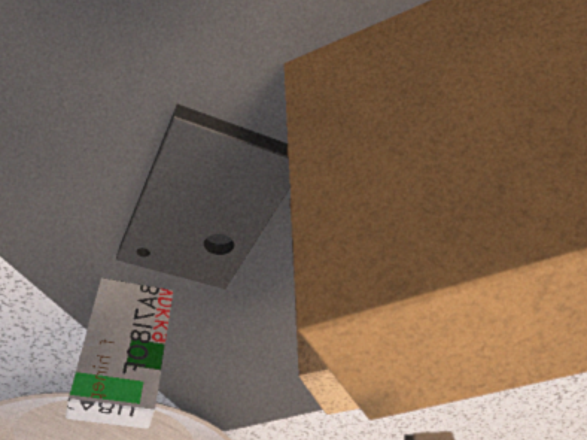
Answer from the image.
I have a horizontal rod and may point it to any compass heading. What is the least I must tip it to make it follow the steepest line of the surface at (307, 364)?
90°
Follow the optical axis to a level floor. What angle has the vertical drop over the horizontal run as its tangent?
45°
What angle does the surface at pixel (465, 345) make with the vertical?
90°
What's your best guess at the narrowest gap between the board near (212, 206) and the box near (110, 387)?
2cm
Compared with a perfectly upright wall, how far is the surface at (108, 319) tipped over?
0°
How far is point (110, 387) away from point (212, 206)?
8cm
